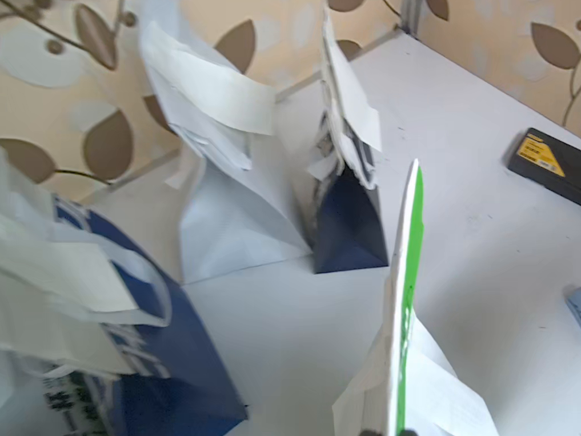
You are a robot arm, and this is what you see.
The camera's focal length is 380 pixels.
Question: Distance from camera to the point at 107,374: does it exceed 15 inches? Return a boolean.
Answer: false

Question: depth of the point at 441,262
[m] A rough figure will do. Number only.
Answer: 0.49

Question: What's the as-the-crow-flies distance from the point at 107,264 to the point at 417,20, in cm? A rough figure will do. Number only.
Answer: 80

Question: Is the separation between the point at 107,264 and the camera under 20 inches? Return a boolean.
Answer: true

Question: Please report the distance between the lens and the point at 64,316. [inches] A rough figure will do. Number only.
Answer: 11

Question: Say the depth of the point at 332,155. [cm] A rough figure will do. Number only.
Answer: 39

